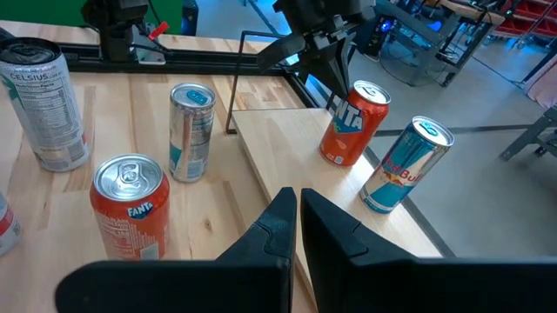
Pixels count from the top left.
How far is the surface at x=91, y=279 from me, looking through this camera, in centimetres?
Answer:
3.6cm from the camera.
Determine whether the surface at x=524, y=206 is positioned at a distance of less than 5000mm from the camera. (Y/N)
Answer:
Y
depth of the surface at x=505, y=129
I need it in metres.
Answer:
That's 2.990m.
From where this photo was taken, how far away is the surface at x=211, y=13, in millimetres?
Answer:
Approximately 3122mm.
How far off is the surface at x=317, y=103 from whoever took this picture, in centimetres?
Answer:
That's 62.9cm.
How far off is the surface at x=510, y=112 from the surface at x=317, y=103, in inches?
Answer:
Around 152.6in.
